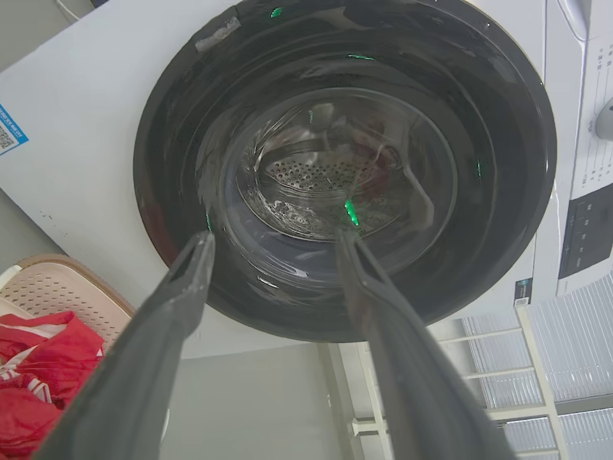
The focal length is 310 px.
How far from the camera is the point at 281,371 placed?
122.7 cm

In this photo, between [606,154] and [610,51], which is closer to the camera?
[610,51]

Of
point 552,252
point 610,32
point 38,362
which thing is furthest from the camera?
point 552,252

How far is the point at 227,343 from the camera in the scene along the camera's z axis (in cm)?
65.5

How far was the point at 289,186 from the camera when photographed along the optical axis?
1.515 feet

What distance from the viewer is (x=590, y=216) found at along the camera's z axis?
1.499ft

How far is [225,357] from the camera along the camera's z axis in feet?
3.00

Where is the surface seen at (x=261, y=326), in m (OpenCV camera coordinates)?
(-0.076, 0.163, 0.526)

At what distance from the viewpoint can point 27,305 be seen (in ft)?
1.40

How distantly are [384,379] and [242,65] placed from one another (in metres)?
0.31

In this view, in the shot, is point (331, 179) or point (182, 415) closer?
point (331, 179)

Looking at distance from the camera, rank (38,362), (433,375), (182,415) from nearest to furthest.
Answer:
1. (433,375)
2. (38,362)
3. (182,415)

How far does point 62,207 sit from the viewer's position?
1.462ft

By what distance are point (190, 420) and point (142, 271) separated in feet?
1.41

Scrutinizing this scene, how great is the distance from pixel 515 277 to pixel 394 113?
1.146ft

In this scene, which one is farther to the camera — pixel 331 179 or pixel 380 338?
pixel 331 179

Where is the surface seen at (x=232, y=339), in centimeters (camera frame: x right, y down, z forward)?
(-15.5, 22.7, 64.3)

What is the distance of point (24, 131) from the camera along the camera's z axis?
371 mm

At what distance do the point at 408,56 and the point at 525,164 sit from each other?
0.568 feet

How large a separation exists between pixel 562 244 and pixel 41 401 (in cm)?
74.8

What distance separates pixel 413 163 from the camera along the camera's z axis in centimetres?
40.6

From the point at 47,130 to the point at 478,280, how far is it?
609mm

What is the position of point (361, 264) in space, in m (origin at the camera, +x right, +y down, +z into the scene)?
(0.015, 0.010, 0.088)
